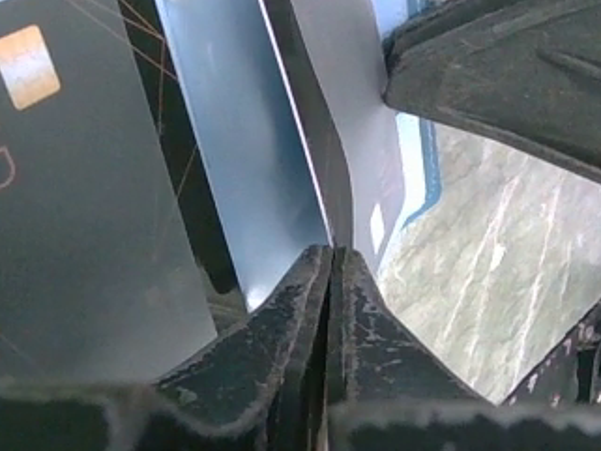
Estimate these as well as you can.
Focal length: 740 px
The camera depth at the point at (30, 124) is 11.6 centimetres.
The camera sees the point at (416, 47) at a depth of 16.2 centimetres.
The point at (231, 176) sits 15.2 centimetres from the camera.
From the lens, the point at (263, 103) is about 15.4 centimetres away.
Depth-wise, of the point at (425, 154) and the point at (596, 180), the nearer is the point at (596, 180).
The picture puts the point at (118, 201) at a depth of 13.2 centimetres.
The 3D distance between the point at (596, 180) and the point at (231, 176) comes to 8.6 centimetres.
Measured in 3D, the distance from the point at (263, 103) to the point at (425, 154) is 7.9 centimetres.
